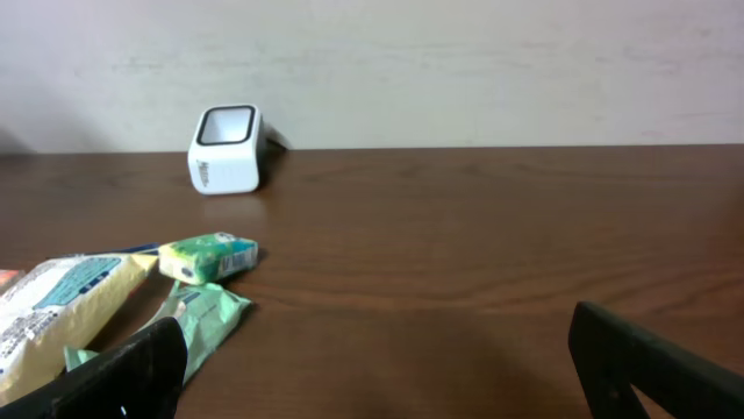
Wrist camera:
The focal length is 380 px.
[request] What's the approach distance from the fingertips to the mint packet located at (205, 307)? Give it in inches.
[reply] approximately 6.2 in
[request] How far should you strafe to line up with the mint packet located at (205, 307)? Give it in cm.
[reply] left 12.6 cm
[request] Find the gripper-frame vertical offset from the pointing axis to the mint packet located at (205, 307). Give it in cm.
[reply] down 11.7 cm
